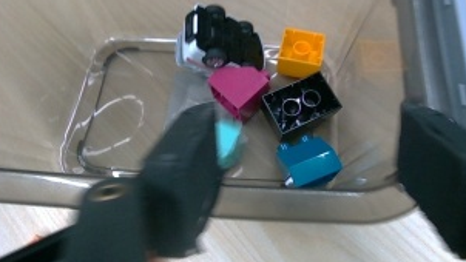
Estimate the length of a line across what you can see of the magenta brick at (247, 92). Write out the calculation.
Physical size ≈ 3.7 cm
Endpoints: (223, 68), (260, 105)
Apparent size = √((260 − 223)² + (105 − 68)²) = 52 px
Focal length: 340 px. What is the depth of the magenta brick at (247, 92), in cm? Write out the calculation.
Depth = focal length × physical size / apparent size = 340 × 3.7 / 52 = 24.2 cm
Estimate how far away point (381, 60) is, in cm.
17.4
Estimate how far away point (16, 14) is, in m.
0.21
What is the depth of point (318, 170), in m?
0.20
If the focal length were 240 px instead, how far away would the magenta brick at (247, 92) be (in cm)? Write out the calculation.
Depth = focal length × physical size / apparent size = 240 × 3.7 / 52 = 17.1 cm
